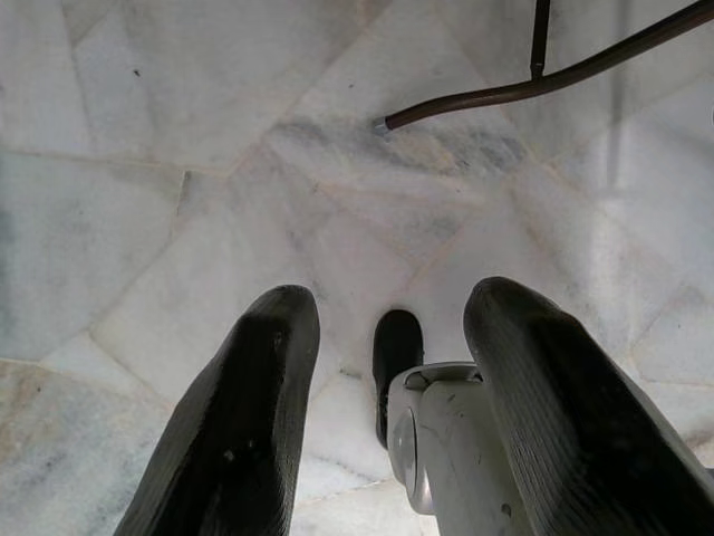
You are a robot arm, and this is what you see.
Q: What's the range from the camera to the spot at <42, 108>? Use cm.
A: 68.9 cm.
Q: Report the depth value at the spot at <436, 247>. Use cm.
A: 66.7 cm.
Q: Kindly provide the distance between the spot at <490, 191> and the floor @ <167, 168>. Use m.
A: 0.485 m.
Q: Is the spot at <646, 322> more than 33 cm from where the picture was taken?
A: Yes.
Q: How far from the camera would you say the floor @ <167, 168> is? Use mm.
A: 680 mm.
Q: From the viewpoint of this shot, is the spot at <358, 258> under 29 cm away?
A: No.
